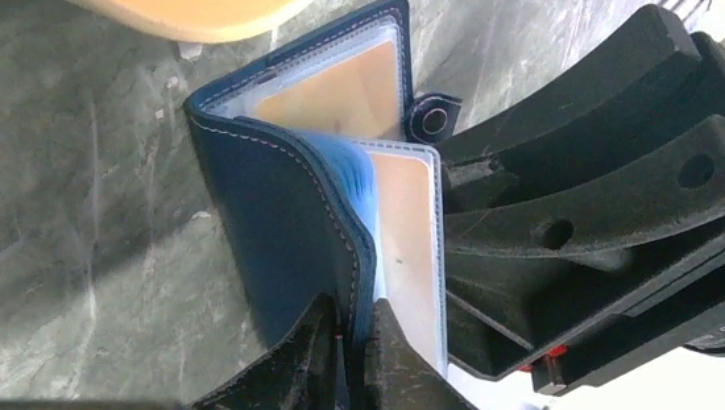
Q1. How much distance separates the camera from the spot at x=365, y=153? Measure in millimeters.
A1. 137

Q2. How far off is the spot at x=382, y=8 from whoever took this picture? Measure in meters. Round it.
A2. 0.18

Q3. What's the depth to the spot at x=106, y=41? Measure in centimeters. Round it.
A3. 12

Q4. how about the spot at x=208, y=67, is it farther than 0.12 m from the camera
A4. yep

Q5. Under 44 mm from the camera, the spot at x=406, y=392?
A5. nope

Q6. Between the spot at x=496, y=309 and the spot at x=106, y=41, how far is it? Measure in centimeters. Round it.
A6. 12

